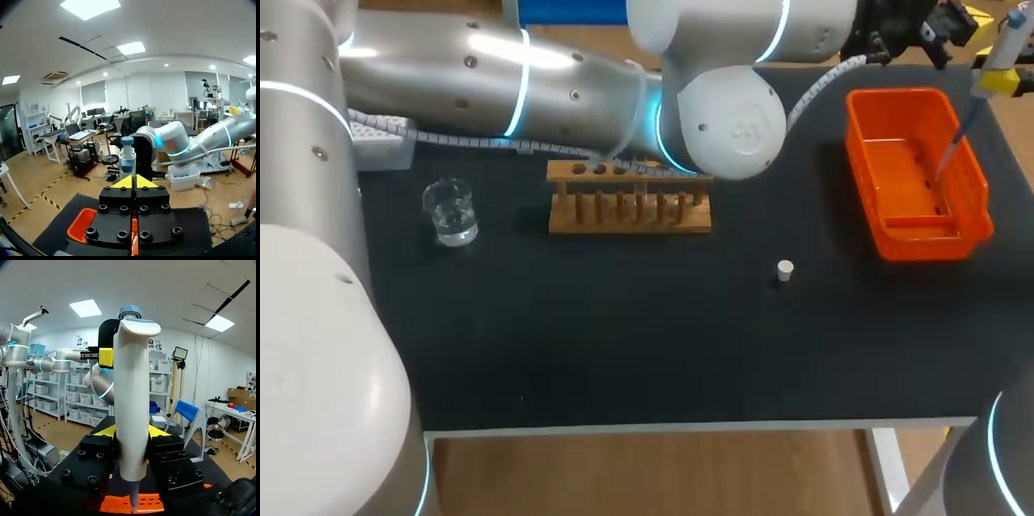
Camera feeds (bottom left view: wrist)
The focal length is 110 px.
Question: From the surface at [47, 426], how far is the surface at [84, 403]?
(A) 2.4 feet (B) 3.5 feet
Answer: B

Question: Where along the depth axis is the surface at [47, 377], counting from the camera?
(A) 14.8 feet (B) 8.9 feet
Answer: B

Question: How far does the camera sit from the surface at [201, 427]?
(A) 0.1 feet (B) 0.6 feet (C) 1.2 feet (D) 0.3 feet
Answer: C

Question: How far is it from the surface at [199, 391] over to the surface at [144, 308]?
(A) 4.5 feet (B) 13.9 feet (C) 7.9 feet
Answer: C

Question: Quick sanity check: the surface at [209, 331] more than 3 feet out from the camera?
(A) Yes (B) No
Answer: A

